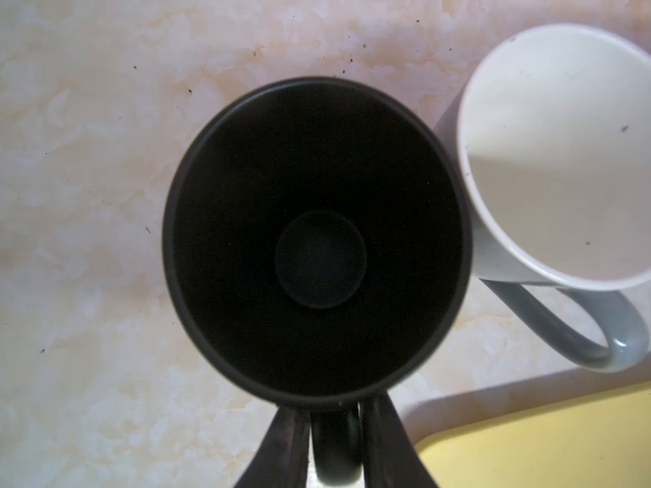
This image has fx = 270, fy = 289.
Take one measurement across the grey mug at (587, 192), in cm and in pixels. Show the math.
Physical size ~ 11.5 cm
Opposite edges: (563, 24), (613, 372)
Size in the image = sqrt((613 - 563)**2 + (372 - 24)**2) = 352 px
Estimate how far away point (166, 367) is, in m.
0.163
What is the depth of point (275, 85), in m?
0.081
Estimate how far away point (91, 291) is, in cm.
16.6
